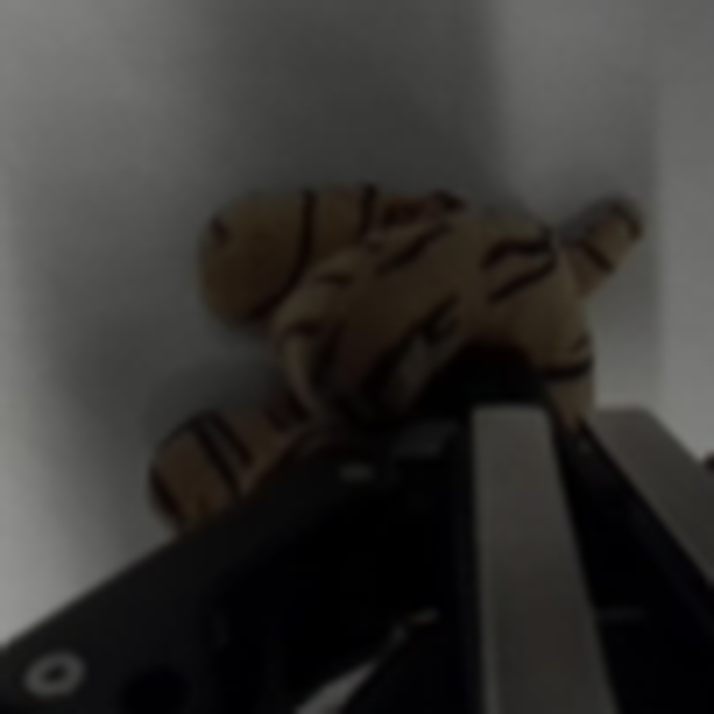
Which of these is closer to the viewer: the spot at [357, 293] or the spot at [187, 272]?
spot at [357, 293]
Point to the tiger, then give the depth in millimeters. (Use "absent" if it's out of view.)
[392, 307], 145 millimeters
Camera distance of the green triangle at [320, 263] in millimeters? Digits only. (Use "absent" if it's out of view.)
absent
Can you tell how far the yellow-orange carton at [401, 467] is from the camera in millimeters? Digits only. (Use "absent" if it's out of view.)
absent
